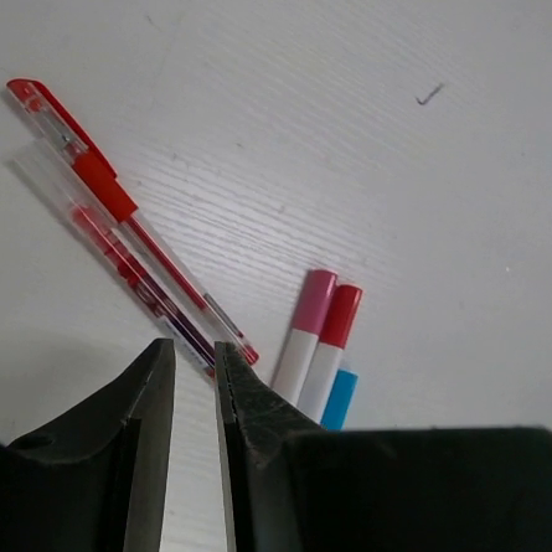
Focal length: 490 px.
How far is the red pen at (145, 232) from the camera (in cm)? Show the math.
Physical span ≈ 14.9 cm
Opposite edges: (18, 79), (253, 361)
Span in the image = √((253 − 18)² + (361 − 79)²) = 367 px
Depth = focal length × physical span ÷ span in the image = 490 × 14.9 ÷ 367 = 19.9 cm
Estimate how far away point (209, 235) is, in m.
0.213
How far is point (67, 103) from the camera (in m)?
0.193
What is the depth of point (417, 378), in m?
0.252
